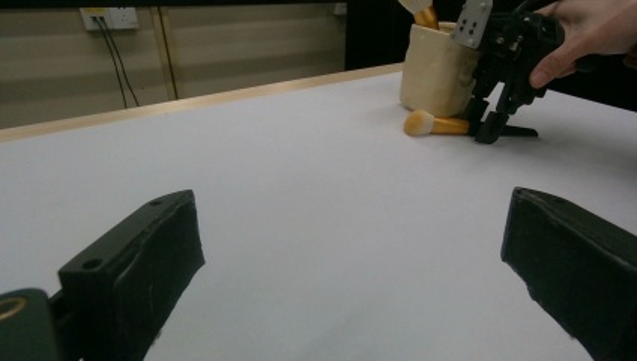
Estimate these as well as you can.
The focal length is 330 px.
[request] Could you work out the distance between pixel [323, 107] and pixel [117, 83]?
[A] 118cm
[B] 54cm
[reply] [A]
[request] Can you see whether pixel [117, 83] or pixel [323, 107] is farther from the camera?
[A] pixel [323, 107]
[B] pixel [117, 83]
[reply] [B]
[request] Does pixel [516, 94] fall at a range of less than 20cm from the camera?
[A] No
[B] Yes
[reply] [A]
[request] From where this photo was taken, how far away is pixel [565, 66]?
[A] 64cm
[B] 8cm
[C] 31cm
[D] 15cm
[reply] [C]
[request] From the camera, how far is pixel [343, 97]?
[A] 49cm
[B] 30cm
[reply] [A]
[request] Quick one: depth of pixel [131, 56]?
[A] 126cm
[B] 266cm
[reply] [A]
